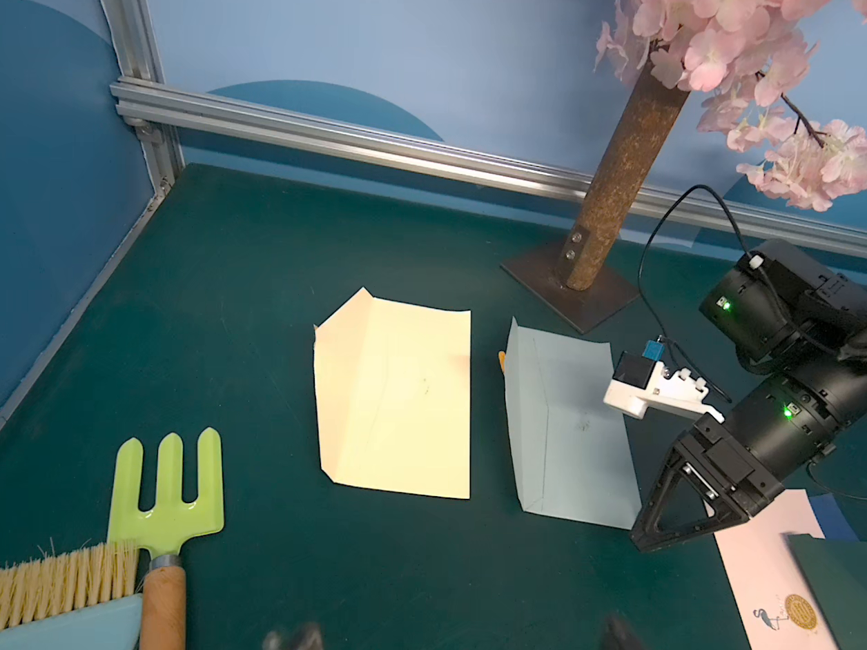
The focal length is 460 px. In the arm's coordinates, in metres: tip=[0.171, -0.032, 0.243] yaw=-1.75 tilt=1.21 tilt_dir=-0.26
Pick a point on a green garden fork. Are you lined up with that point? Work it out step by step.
Green garden fork: pixel (159, 528)
Going straight down, the gripper lands: below the image
Offset right in the image ~ -0.161 m
Offset up in the image ~ 0.111 m
Image right, in the arm's axes = (cos(yaw), sin(yaw)) = (cos(-1.75), sin(-1.75)) = (-0.178, -0.984)
Image up, in the arm's axes = (-sin(yaw), cos(yaw)) = (0.984, -0.178)
Move = offset right * image right + offset up * image up = -0.161 * (-0.178, -0.984) + 0.111 * (0.984, -0.178) = (0.138, 0.139) m
Goal = tip + move = (0.171, -0.032) + (0.138, 0.139) = (0.309, 0.107) m
Length of the move = sqrt(0.138**2 + 0.139**2) = 0.196 m
Lined up (within 0.02 m)? 0.196 >= 0.02, so no
